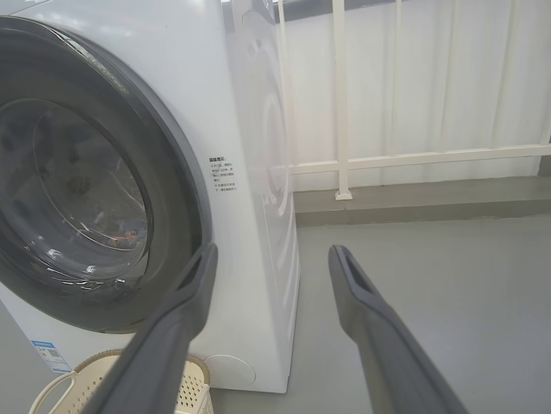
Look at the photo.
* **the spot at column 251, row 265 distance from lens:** 41.3cm
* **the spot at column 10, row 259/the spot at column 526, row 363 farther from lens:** the spot at column 526, row 363
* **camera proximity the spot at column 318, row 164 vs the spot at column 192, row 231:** the spot at column 192, row 231
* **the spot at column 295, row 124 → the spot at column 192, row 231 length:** 78.3cm
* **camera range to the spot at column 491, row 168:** 114.4cm
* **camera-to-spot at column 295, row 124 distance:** 104.1cm
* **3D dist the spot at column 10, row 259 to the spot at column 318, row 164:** 92.6cm
